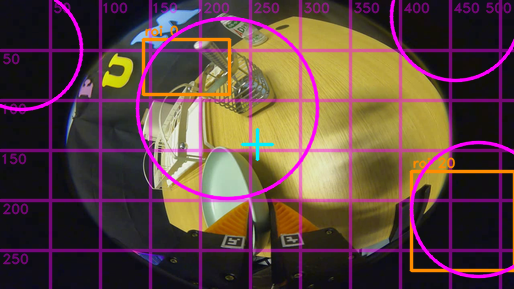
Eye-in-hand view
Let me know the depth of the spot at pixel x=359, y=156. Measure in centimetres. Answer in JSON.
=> {"answer_cm": 10.4}
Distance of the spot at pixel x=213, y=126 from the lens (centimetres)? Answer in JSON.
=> {"answer_cm": 29.2}
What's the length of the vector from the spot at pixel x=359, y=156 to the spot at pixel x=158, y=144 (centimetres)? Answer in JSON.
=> {"answer_cm": 71.7}
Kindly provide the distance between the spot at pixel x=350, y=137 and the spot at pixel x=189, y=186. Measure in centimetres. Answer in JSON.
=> {"answer_cm": 38.5}
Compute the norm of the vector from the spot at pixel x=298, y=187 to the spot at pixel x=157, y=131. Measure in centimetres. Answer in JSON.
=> {"answer_cm": 61.0}
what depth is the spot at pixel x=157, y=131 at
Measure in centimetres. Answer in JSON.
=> {"answer_cm": 44.9}
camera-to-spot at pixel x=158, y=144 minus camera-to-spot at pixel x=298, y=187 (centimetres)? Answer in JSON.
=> {"answer_cm": 36.2}
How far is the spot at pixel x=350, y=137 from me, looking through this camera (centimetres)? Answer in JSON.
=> {"answer_cm": 11.4}
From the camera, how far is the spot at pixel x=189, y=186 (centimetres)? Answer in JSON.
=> {"answer_cm": 32.2}
